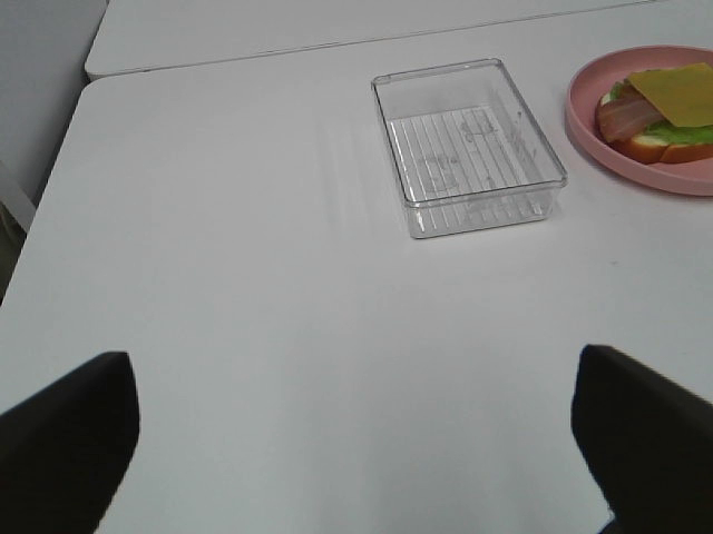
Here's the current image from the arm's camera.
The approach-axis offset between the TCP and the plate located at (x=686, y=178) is 34.7 centimeters.
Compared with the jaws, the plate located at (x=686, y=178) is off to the right.
